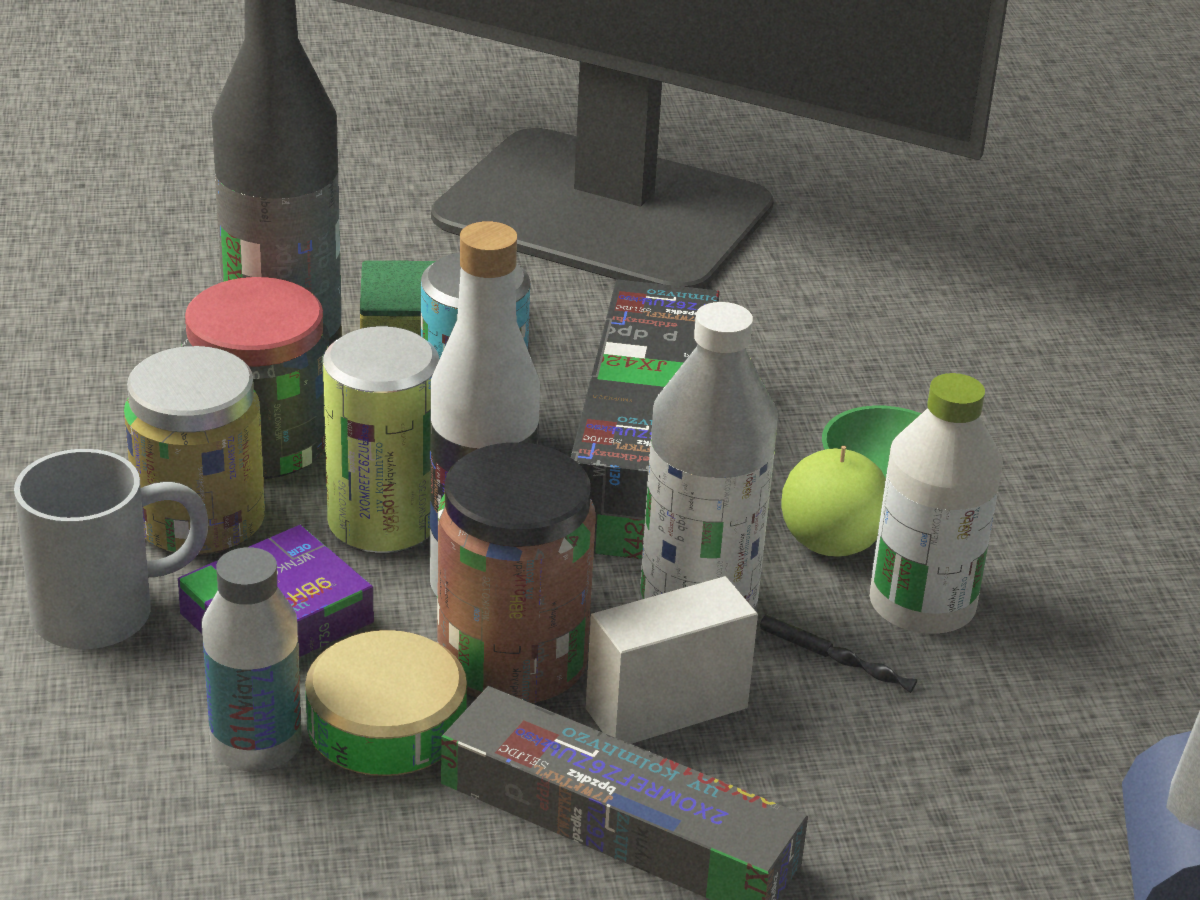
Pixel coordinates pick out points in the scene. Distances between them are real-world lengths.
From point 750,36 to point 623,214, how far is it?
180mm

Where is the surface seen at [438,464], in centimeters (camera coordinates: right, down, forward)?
(-8.9, 0.8, 126.2)

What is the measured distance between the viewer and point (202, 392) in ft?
4.242

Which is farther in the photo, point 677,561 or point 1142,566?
point 1142,566

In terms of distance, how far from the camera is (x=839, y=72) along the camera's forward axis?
1.546m

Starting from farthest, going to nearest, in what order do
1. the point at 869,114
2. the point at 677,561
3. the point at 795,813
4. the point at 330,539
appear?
the point at 869,114 > the point at 330,539 > the point at 677,561 > the point at 795,813

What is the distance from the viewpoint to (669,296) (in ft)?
4.838

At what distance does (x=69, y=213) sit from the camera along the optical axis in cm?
165.8

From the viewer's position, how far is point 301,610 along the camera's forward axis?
4.127ft

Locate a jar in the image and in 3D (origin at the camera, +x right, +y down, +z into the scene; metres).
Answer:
(197, 443), at (-0.227, -0.004, 1.286)

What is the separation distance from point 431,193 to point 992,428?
1.564 ft

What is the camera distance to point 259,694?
1162 millimetres

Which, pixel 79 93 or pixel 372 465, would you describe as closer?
pixel 372 465

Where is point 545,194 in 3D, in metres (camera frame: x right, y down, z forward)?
(-0.041, -0.190, 1.694)

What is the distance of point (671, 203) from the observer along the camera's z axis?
5.549ft

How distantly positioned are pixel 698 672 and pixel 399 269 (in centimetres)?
45.1

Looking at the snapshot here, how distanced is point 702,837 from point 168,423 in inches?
15.46

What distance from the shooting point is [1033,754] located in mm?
1230
